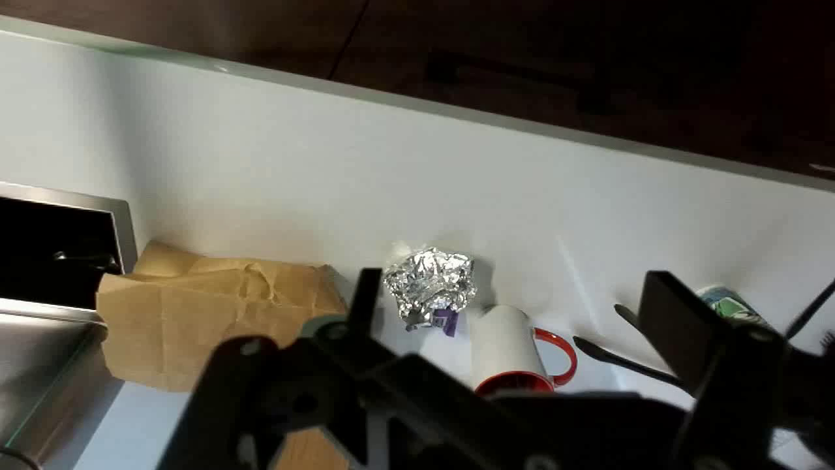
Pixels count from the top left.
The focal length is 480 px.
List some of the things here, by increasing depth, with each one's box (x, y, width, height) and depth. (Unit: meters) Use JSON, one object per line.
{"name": "brown paper bag", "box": [97, 242, 250, 227], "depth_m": 0.486}
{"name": "white and red mug", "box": [467, 305, 110, 91], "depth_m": 0.512}
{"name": "crumpled aluminum foil", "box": [383, 247, 94, 84], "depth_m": 0.530}
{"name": "purple wrapper", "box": [433, 309, 26, 28], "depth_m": 0.568}
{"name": "black plastic utensil", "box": [785, 280, 50, 59], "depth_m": 0.596}
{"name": "black plastic utensil", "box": [573, 336, 115, 56], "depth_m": 0.610}

